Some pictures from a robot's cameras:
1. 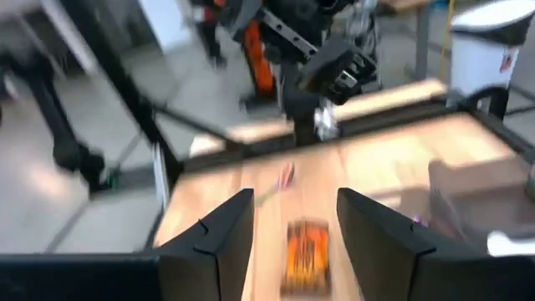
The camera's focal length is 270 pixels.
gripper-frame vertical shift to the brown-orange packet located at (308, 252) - down 241 mm
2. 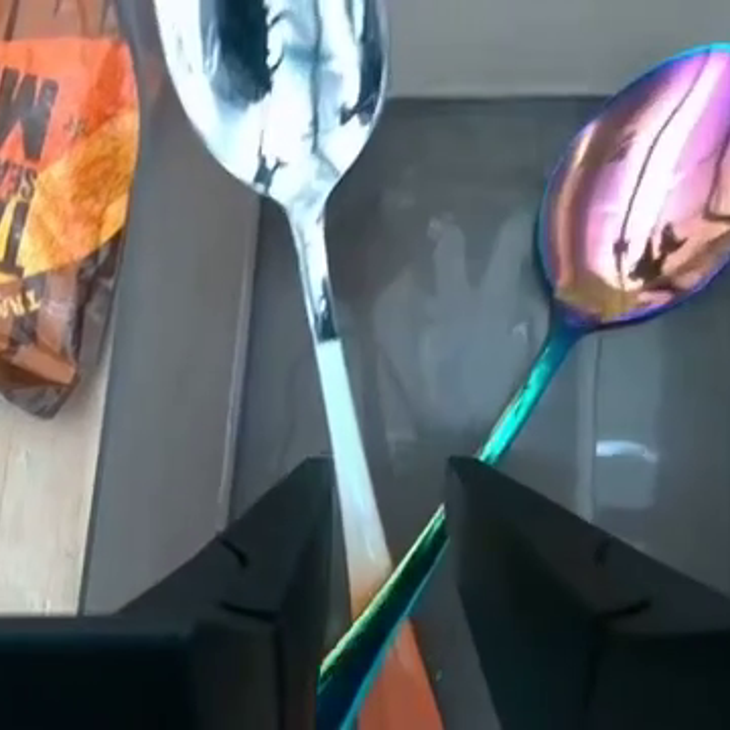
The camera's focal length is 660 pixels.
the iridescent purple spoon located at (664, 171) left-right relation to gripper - right
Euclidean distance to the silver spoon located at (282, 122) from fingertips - 67 mm
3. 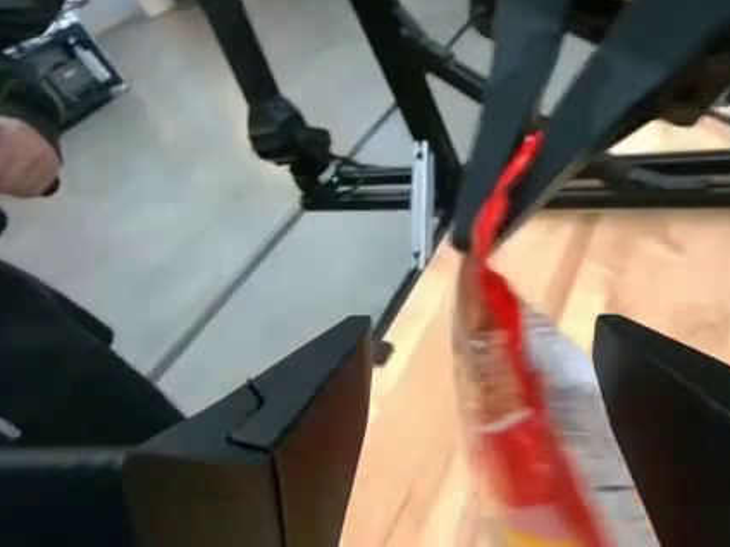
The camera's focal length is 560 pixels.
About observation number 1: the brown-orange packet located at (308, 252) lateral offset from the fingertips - right 51 mm
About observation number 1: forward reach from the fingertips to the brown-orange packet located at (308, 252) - 247 mm
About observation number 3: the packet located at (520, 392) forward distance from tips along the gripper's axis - 7 mm
